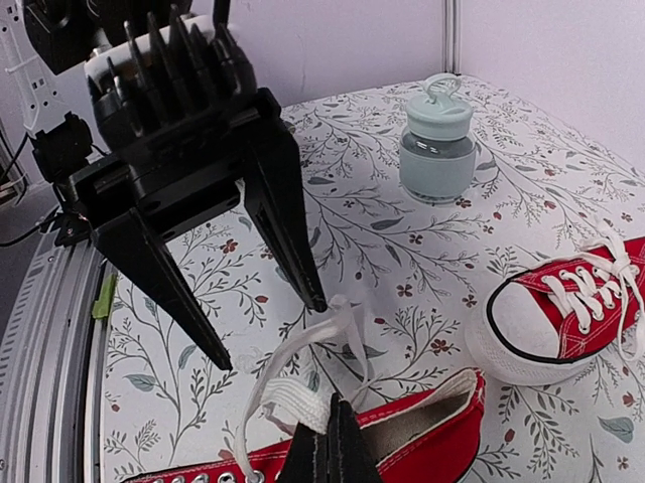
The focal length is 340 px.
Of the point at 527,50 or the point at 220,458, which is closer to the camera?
the point at 220,458

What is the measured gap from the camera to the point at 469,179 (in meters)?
0.333

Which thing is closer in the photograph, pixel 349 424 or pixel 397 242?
pixel 349 424

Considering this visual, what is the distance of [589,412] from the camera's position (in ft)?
0.549

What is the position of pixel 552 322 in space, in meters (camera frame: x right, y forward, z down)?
(0.146, 0.181, 0.053)

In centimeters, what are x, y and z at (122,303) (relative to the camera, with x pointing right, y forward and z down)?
(-20.0, 29.7, 6.4)

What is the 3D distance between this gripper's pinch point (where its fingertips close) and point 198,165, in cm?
10.2

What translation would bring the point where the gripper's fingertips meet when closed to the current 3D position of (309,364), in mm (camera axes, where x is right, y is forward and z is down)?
(-11, 141, 38)

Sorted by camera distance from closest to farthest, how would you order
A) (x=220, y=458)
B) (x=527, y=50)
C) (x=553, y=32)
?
(x=220, y=458) < (x=553, y=32) < (x=527, y=50)

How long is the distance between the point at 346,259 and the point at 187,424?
191mm

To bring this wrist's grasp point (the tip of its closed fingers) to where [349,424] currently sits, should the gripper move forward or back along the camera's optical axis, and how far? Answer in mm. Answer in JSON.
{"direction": "back", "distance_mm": 17}

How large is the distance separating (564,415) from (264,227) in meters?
0.231

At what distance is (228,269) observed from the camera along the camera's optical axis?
0.316 m

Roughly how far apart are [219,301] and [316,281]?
16.9cm

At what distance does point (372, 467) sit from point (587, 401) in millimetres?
218

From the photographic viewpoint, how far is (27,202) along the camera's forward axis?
51.4 cm

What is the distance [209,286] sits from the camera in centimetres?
30.3

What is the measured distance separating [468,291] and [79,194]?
270 mm

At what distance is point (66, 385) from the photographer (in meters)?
0.229

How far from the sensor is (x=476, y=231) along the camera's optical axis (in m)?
0.312

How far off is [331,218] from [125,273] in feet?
0.824

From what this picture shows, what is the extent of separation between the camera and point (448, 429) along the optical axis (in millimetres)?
136

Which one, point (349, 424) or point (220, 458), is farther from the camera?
point (220, 458)

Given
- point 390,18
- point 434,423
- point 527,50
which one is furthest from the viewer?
point 390,18

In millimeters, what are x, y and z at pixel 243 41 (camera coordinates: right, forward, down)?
(-155, 577, -381)

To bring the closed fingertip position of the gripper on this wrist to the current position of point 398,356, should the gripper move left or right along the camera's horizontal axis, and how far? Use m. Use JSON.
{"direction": "right", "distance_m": 0.052}

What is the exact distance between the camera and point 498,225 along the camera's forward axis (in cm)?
31.3
